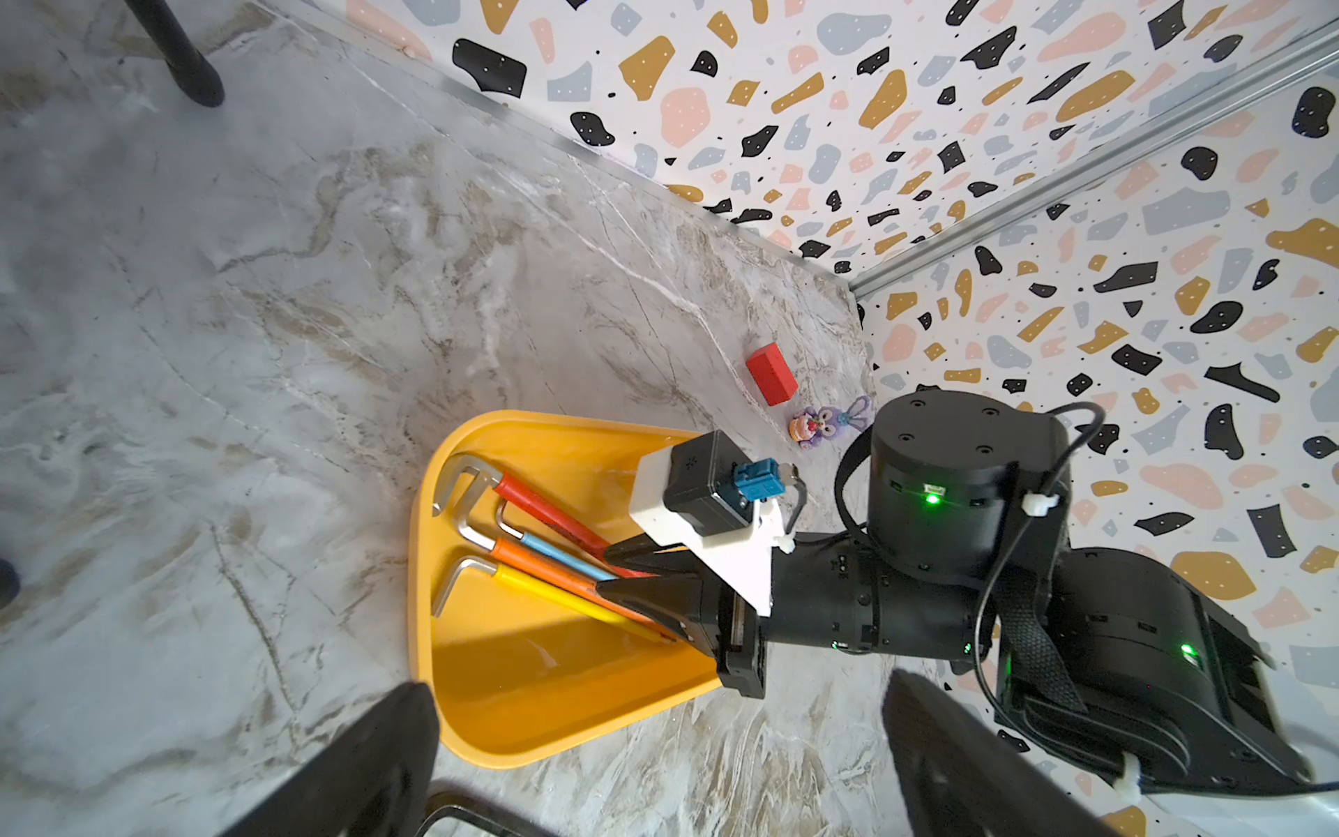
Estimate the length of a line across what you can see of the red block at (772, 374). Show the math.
Physical size ≈ 6.0 cm
Endpoints: (759, 350), (787, 400)
Apparent size = √((787 - 759)² + (400 - 350)²) = 57 px
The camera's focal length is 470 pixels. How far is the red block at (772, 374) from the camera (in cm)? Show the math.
Distance = focal length · physical size / apparent size = 470 · 6.0 / 57 = 49.5 cm
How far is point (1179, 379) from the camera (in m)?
0.56
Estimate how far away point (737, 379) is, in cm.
50.2
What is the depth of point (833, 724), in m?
0.48
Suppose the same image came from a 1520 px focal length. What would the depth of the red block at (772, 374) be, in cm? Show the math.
Distance = focal length · physical size / apparent size = 1520 · 6.0 / 57 = 160.0 cm
